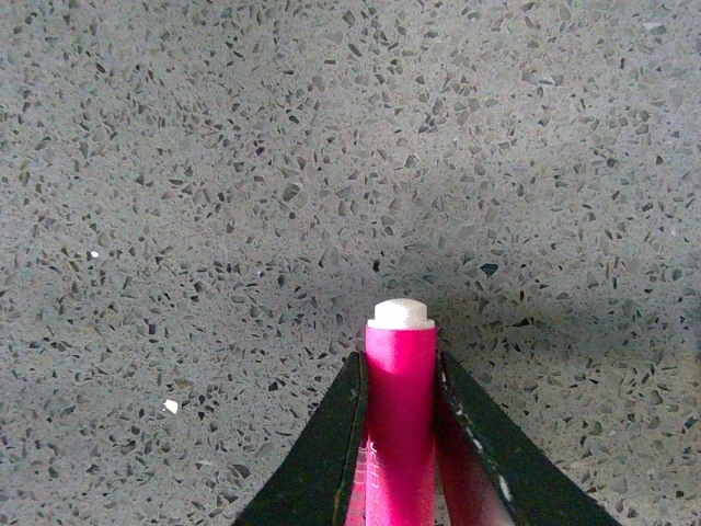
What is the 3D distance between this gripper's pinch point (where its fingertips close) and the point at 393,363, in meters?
0.01

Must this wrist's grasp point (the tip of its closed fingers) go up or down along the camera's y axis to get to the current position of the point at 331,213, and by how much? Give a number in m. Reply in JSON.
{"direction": "up", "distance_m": 0.036}

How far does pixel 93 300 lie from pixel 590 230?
124 millimetres

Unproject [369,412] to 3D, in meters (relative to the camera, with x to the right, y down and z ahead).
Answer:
(0.004, 0.031, 0.094)

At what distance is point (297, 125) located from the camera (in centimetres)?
10.7

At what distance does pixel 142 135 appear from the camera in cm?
11.0

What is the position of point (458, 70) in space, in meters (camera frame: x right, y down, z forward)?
(0.025, -0.047, 0.103)

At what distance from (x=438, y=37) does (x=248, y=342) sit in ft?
0.28

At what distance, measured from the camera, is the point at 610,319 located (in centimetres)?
10.3

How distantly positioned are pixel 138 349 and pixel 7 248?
4.3 centimetres

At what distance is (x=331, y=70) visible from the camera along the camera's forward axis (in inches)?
4.13

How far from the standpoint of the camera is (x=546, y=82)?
10.2cm

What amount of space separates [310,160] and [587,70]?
0.07 meters

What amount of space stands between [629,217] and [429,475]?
75mm

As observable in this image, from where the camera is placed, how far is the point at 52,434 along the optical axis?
0.11 m

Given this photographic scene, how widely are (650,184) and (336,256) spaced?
2.96 inches

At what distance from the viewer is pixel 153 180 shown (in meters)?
0.11

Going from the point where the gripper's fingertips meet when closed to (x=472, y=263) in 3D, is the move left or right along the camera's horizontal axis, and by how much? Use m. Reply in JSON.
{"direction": "right", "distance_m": 0.021}

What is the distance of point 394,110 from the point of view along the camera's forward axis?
0.10 m

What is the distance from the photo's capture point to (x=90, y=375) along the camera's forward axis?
111 millimetres

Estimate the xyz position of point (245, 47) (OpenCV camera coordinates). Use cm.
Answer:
(-2.6, -5.4, 10.7)

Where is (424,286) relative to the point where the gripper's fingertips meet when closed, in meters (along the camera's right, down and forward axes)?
(0.010, -0.018, 0.004)
